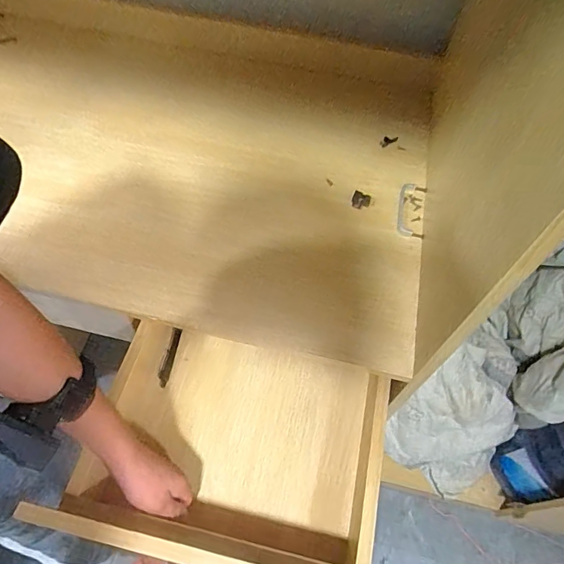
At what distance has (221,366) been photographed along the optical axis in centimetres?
65.8

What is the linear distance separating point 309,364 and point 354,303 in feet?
0.41

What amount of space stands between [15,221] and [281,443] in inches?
19.28

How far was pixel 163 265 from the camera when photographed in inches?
23.53

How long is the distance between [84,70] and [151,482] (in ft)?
2.46

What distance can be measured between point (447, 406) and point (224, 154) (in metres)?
0.64

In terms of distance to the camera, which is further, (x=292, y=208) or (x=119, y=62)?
(x=119, y=62)

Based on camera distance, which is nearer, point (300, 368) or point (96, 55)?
point (300, 368)

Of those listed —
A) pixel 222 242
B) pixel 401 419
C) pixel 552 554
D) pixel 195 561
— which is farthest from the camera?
pixel 552 554

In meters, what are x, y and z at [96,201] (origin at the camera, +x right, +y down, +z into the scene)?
(-0.276, -0.120, 0.650)

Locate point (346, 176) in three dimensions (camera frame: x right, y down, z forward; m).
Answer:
(0.103, -0.167, 0.693)

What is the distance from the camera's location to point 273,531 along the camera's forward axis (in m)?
0.58

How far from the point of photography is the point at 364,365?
541 millimetres

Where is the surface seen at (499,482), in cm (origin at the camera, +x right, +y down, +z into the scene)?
(51.8, 47.8, 103.9)

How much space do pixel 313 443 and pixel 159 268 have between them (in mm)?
323

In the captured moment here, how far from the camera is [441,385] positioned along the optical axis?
85.6cm

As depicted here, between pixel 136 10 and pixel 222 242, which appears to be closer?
pixel 222 242

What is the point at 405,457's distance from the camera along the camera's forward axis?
0.97 meters

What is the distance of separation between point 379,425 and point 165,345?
336mm

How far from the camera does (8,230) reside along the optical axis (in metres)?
0.61

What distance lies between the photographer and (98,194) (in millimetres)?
658

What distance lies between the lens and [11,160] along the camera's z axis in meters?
0.33

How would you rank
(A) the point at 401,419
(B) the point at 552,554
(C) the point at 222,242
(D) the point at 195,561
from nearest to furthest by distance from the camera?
(D) the point at 195,561 → (C) the point at 222,242 → (A) the point at 401,419 → (B) the point at 552,554
